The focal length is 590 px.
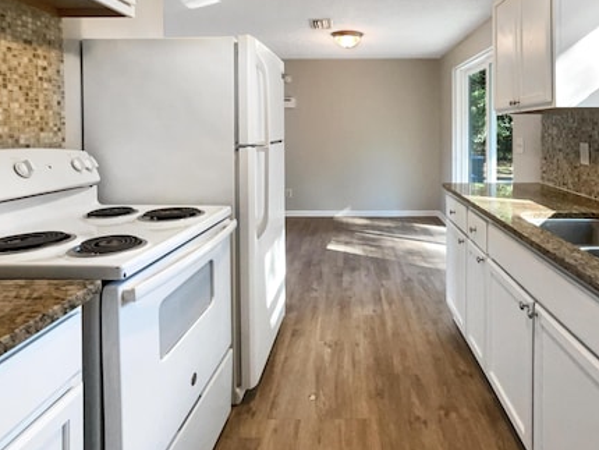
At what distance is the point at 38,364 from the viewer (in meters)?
1.08

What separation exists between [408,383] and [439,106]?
19.8 feet

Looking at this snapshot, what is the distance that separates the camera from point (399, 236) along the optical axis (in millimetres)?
6749

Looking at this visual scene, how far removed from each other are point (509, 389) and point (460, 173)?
535cm

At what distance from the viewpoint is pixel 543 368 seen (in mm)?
1725

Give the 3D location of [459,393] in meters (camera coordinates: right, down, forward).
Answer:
(0.73, 0.77, 2.62)

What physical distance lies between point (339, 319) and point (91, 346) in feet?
8.17

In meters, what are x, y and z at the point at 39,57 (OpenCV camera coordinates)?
(-0.97, -0.63, 2.31)

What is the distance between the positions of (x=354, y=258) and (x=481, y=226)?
3040mm

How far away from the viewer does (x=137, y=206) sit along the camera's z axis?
248 cm

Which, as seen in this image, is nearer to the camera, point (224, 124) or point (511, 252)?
point (511, 252)

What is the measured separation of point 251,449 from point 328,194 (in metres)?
6.42

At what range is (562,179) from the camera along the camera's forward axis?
3.28m

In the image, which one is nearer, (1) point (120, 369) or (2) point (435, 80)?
(1) point (120, 369)

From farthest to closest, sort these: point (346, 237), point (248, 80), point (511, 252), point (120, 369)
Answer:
point (346, 237), point (248, 80), point (511, 252), point (120, 369)

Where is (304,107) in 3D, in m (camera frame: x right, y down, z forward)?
(0.08, -1.66, 8.34)

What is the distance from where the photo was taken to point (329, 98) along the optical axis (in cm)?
829

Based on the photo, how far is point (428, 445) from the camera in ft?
7.25

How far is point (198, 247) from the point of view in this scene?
6.23 ft

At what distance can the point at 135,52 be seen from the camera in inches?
97.6

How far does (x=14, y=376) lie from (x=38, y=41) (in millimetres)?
1679

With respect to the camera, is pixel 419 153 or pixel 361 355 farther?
pixel 419 153

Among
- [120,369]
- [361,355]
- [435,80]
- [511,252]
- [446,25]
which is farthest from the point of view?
[435,80]
